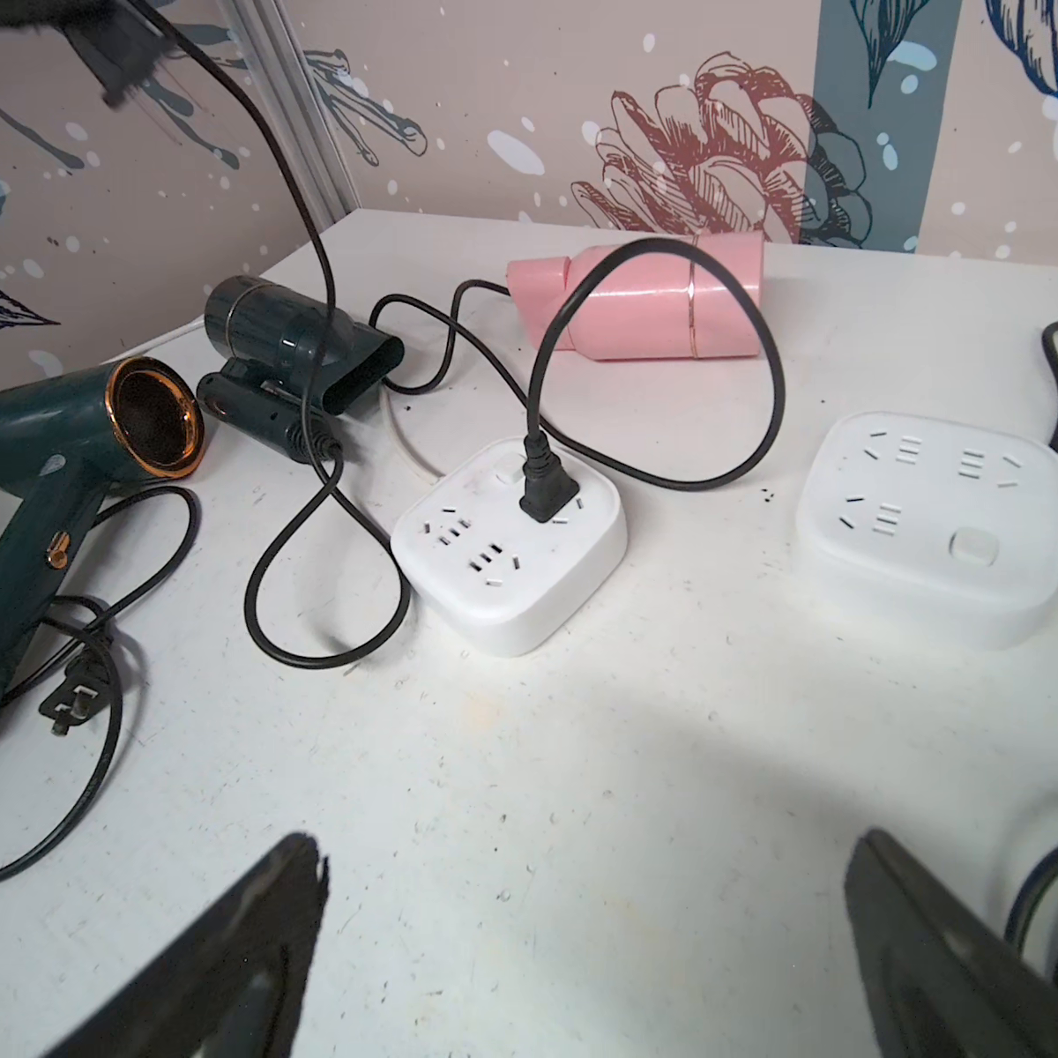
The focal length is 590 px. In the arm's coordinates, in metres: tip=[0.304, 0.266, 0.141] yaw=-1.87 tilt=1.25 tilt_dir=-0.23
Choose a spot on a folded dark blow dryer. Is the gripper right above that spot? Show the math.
Folded dark blow dryer: at (286, 358)
Spot straight below the gripper: (663, 1004)
Error right in the image ≈ -0.216 m
Error up in the image ≈ 0.310 m
Image right, in the arm's axes = (cos(yaw), sin(yaw)) = (cos(-1.87), sin(-1.87)) = (-0.295, -0.956)
Image up, in the arm's axes = (-sin(yaw), cos(yaw)) = (0.956, -0.295)
Move = error right × image right + error up × image up = -0.216 × (-0.295, -0.956) + 0.310 × (0.956, -0.295) = (0.360, 0.115) m
New position = tip + move = (0.304, 0.266) + (0.360, 0.115) = (0.664, 0.381) m
Distance to move = √(0.360² + 0.115²) = 0.378 m
Lined up (within 0.02 m)? 0.378 ≥ 0.02, so no
